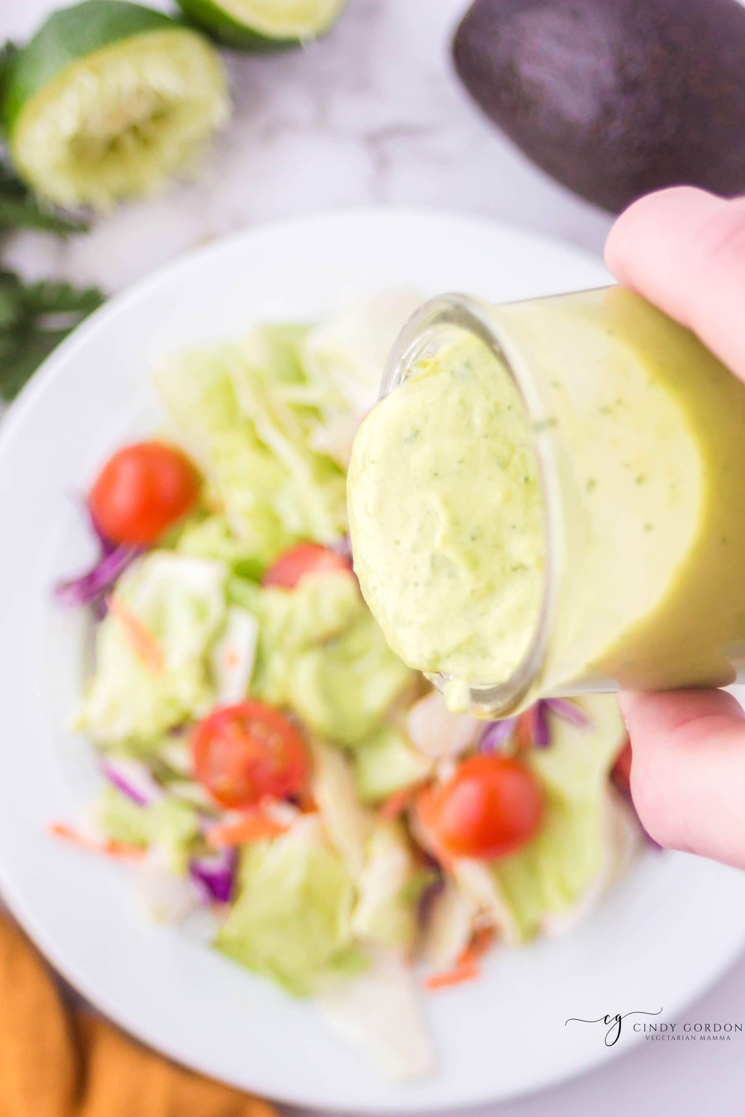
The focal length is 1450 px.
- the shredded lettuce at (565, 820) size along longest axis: 6 centimetres
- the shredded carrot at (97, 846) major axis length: 2 centimetres
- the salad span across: 14 centimetres
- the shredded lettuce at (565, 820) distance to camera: 35 centimetres
